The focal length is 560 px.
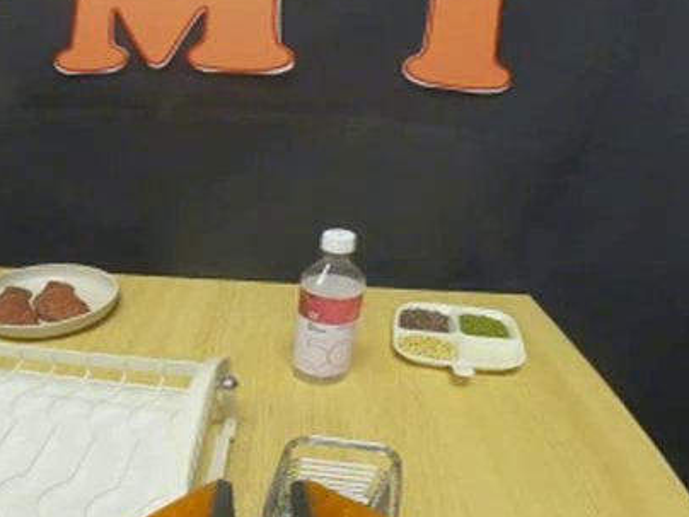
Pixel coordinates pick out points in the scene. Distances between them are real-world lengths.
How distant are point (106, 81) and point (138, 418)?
514 millimetres

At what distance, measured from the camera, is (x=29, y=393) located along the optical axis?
0.451 m

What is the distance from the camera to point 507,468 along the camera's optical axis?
1.454 ft

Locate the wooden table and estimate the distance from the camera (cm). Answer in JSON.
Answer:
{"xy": [572, 464], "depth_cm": 44.8}

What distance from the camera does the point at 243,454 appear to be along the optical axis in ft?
1.439

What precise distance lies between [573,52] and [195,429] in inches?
27.39

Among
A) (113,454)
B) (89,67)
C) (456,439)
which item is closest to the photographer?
(113,454)

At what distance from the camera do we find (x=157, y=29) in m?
0.646

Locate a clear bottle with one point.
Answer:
(330, 306)

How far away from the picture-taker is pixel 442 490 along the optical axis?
0.415m

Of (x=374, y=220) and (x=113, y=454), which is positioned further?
(x=374, y=220)

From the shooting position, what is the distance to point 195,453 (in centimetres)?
33.6

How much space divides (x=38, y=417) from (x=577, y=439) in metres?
0.503

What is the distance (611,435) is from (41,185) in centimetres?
81.7

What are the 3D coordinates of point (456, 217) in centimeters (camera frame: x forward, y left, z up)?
(76.0, -15.5, 6.5)

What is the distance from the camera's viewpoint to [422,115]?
0.704 metres

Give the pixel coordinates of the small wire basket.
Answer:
(336, 475)

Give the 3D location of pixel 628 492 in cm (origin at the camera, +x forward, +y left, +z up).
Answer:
(41.1, -26.4, -22.6)

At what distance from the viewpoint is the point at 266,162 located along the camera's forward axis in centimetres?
72.6

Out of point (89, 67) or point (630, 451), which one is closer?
point (630, 451)
